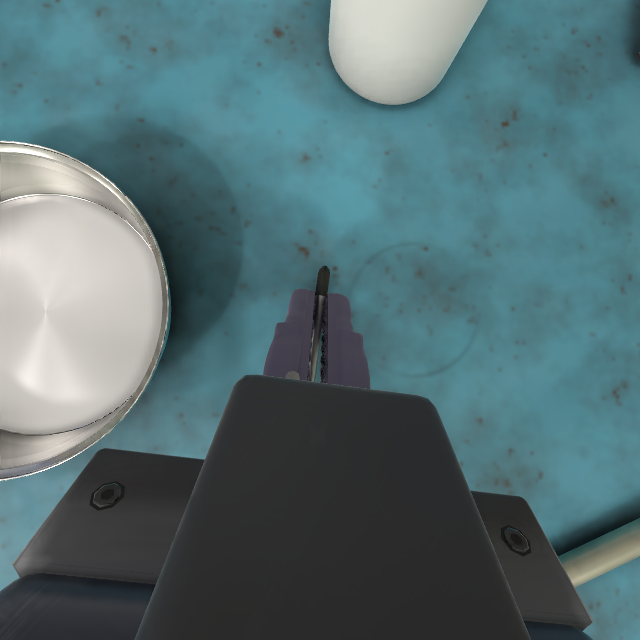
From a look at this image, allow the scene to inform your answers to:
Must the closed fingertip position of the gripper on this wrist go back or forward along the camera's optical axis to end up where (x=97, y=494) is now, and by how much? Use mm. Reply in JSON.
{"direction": "back", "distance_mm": 116}

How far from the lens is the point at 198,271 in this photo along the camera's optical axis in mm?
192

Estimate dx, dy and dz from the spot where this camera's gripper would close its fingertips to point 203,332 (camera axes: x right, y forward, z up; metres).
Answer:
(-0.067, 0.022, -0.014)

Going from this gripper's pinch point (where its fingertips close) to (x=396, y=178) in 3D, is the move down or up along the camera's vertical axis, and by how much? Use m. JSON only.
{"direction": "up", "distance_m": 0.079}

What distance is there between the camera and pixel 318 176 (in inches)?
7.86

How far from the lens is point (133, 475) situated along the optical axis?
56mm

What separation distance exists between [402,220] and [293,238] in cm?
6.7

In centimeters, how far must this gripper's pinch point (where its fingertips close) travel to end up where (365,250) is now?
5.4

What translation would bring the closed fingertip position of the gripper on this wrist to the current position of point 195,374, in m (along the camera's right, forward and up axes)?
(-0.071, 0.020, -0.038)

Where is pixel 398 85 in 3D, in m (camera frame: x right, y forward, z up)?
(0.044, 0.185, 0.131)

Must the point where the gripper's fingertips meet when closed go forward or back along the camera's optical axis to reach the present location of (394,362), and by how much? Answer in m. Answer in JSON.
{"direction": "forward", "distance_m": 0.027}

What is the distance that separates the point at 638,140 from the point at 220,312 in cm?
28.6

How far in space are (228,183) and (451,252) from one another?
14.0 centimetres

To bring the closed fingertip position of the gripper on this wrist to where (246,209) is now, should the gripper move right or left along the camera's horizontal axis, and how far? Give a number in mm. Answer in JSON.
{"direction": "left", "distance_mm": 43}

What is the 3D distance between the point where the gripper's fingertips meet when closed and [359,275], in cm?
4.2

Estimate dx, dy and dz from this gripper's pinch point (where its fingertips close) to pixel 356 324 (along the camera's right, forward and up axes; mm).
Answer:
(22, 27, -10)

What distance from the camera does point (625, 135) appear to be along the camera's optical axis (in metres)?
0.213

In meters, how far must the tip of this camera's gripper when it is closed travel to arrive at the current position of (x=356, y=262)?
0.046

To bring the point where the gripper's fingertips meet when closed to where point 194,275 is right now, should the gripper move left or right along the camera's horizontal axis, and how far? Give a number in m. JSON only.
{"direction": "left", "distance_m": 0.072}

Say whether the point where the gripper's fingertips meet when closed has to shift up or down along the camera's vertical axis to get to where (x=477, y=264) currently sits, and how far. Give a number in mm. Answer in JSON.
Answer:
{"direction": "up", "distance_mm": 27}
